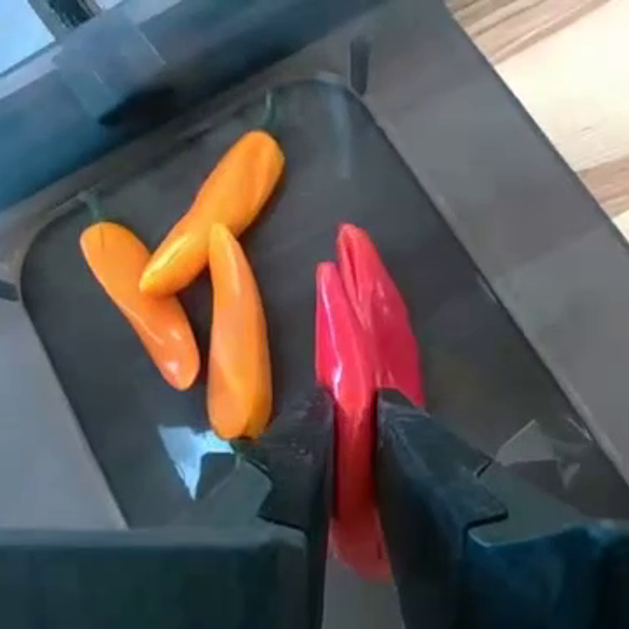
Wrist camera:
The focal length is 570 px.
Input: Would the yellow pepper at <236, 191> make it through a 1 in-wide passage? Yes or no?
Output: yes
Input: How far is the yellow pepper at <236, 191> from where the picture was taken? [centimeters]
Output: 15.6 cm
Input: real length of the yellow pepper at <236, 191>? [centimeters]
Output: 5.5 cm
